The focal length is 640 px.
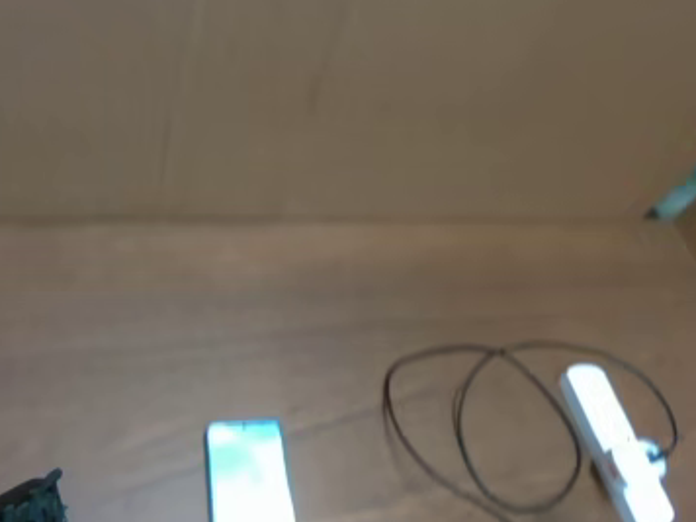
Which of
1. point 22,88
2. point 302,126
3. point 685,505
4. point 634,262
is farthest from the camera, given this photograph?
point 634,262

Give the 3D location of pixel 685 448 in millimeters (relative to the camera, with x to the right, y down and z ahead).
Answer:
(448, 249, 810)

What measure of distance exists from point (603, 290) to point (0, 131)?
31.67 inches

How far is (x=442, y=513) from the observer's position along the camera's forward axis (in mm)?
649

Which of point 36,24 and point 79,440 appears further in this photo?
point 79,440

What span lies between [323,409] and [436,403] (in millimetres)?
139

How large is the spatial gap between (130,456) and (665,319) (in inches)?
31.07

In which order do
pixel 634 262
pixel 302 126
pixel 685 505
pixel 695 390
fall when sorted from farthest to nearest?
pixel 634 262 > pixel 695 390 > pixel 685 505 > pixel 302 126

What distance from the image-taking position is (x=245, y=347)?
697mm

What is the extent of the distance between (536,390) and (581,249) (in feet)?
0.989

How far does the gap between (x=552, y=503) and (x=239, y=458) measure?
1.167 feet

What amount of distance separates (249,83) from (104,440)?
366mm

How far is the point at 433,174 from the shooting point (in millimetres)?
828

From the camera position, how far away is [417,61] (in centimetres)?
66.8

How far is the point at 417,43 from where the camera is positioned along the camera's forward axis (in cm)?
64.9

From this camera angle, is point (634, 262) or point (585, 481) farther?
point (634, 262)

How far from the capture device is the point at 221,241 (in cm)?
77.4

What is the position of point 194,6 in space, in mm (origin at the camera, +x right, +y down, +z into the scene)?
(-129, -215, 552)

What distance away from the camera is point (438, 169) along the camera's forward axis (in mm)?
823

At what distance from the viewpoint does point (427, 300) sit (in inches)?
32.31

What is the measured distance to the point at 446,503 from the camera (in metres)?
0.658

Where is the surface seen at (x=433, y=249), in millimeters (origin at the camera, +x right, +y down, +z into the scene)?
(119, -16, 883)

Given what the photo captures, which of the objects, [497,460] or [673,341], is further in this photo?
[673,341]
